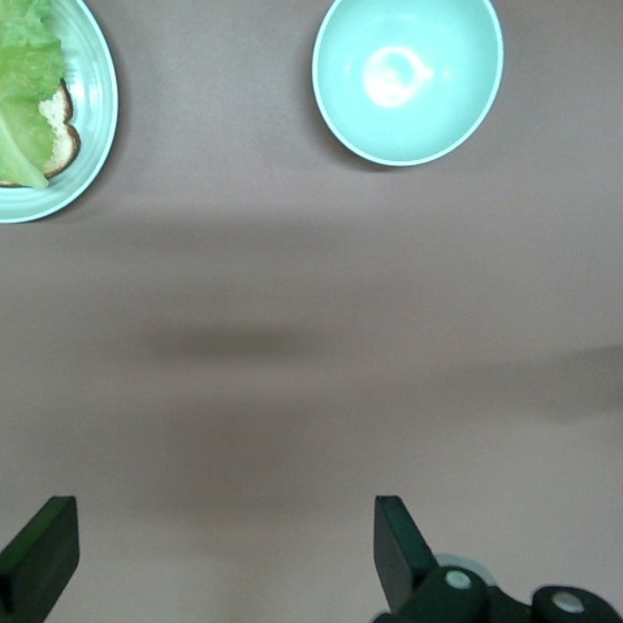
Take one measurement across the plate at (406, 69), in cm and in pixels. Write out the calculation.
Real span ≈ 13.3 cm
Opposite edges: (314, 81), (498, 81)
Span in pixels = 498 − 314 = 184 px
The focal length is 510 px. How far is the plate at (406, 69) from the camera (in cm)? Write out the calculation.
Distance from the camera = focal length × real span / span in pixels = 510 × 13.3 / 184 = 36.9 cm
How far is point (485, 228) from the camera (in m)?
0.447
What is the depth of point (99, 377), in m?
0.481
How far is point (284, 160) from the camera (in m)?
0.425
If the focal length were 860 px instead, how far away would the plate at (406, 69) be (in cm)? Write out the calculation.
Distance from the camera = focal length × real span / span in pixels = 860 × 13.3 / 184 = 62.2 cm
